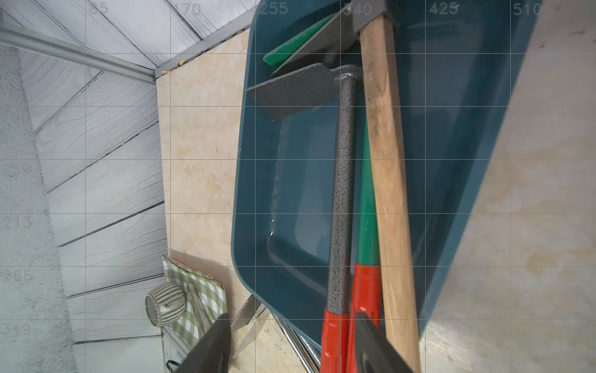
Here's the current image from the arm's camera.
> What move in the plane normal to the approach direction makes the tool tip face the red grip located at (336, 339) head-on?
right by 4 centimetres, down by 10 centimetres
